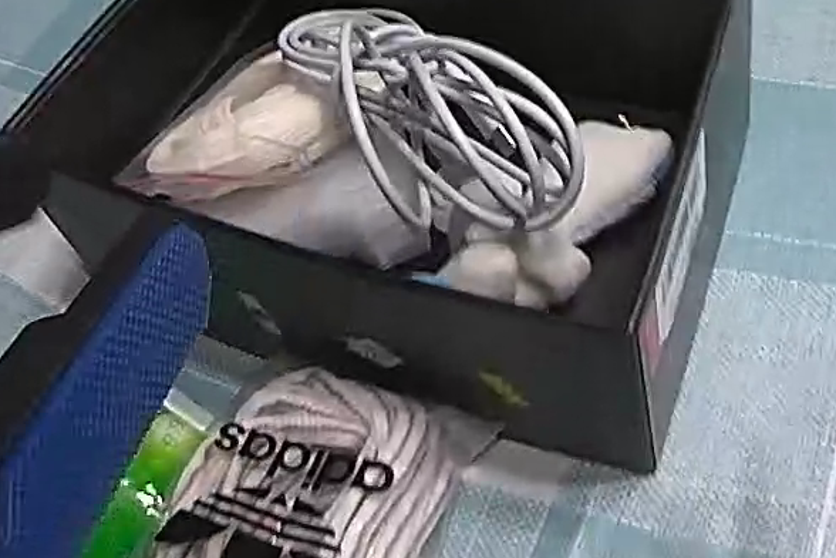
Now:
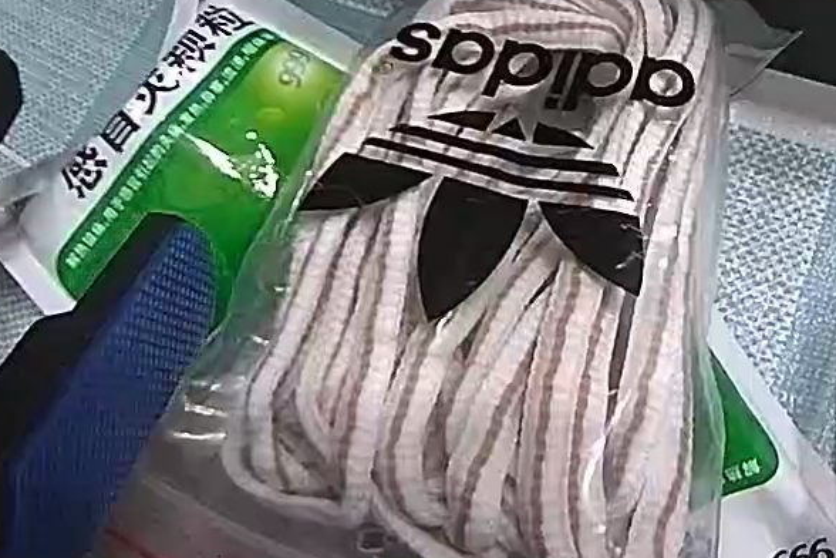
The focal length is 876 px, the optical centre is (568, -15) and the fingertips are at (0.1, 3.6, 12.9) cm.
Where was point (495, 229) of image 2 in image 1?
out of view
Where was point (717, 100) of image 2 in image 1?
[437, 475]
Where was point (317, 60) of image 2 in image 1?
[187, 425]
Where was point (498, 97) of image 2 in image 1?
[274, 478]
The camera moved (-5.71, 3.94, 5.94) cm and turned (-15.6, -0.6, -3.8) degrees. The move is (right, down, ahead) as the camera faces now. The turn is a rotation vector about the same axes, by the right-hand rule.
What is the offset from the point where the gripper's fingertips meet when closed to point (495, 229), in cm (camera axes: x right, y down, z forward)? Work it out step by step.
Same point in image 1: out of view, so can't triangulate
Depth ≈ 10.7 cm
Right of the camera = (x − centre x) × depth / focal length = (495 − 568) × 10.7 / 876 = -0.9 cm
Down from the camera = (y − centre y) × depth / focal length = (229 − (-15)) × 10.7 / 876 = 3.0 cm
From the fingertips = (right, down, depth) − fingertips = (-0.9, 3.0, 10.7) − (0.1, 3.6, 12.9) = (-1.0, -0.6, -2.2) cm
Between the fingers? maybe
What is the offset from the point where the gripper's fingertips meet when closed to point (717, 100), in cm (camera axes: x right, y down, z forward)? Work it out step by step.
Same point in image 1: (437, 475)
Lens distortion: too large to triangulate
Depth ≈ 12.7 cm
Right of the camera = (x − centre x) × depth / focal length = (717 − 568) × 12.7 / 876 = 2.2 cm
Down from the camera = (y − centre y) × depth / focal length = (100 − (-15)) × 12.7 / 876 = 1.7 cm
From the fingertips = (right, down, depth) − fingertips = (2.2, 1.7, 12.7) − (0.1, 3.6, 12.9) = (2.1, -1.9, -0.2) cm
Between the fingers? no
